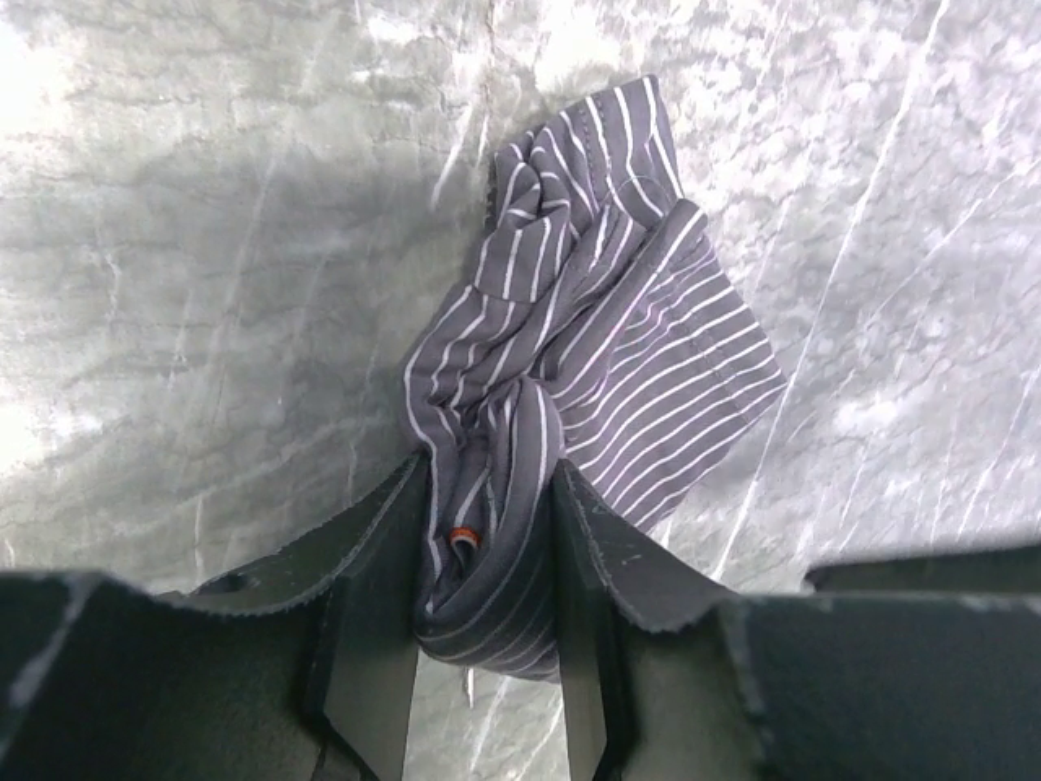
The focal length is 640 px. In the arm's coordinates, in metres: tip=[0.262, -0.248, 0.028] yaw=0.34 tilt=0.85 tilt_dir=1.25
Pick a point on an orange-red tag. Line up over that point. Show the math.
Orange-red tag: pixel (466, 536)
Going straight down, the gripper lands at: (493, 470)
Offset right in the picture: about -0.015 m
Offset up in the picture: about -0.007 m
Picture right, in the arm's axes = (cos(yaw), sin(yaw)) = (cos(0.34), sin(0.34)) = (0.943, 0.333)
Picture up, in the arm's axes = (-sin(yaw), cos(yaw)) = (-0.333, 0.943)
Move = offset right * picture right + offset up * picture up = -0.015 * (0.943, 0.333) + (-0.007) * (-0.333, 0.943) = (-0.012, -0.012) m
Target = tip + move = (0.262, -0.248) + (-0.012, -0.012) = (0.250, -0.260) m
Distance to move = sqrt((-0.012)^2 + (-0.012)^2) = 0.017 m
Lined up before the move (within 0.02 m)? 0.017 < 0.02, so yes
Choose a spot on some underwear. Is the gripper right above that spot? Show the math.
Underwear: pixel (586, 375)
Going straight down, the gripper lands at: (493, 470)
Offset right in the picture: about 0.022 m
Offset up in the picture: about 0.021 m
Picture right, in the arm's axes = (cos(yaw), sin(yaw)) = (cos(0.34), sin(0.34)) = (0.943, 0.333)
Picture up, in the arm's axes = (-sin(yaw), cos(yaw)) = (-0.333, 0.943)
Move = offset right * picture right + offset up * picture up = 0.022 * (0.943, 0.333) + 0.021 * (-0.333, 0.943) = (0.014, 0.027) m
Target = tip + move = (0.262, -0.248) + (0.014, 0.027) = (0.276, -0.221) m
Distance to move = sqrt(0.014^2 + 0.027^2) = 0.030 m
Lined up (within 0.02 m)? 0.030 >= 0.02, so no
